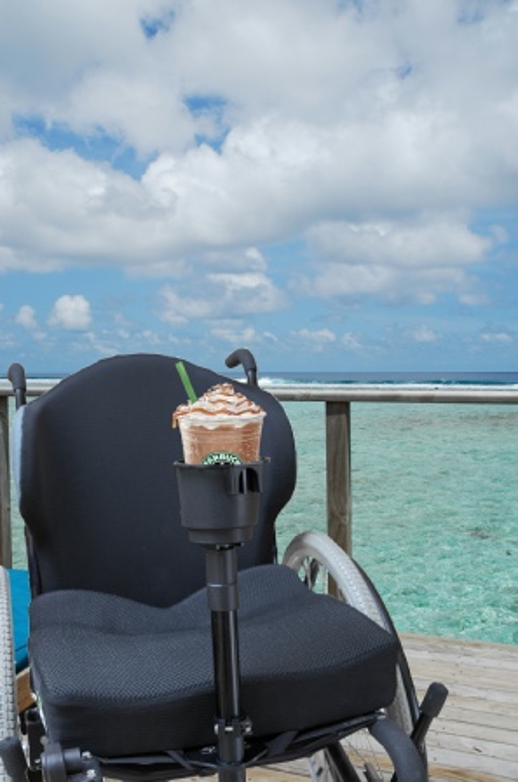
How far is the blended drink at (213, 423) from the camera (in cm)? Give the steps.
Edges: (172, 423), (263, 423)
Real span ≈ 11.7 cm
Apparent span = 263 - 172 = 91 px
Focal length ≈ 920 px
Distance = focal length * real span / apparent span = 920 * 11.7 / 91 = 118.3 cm
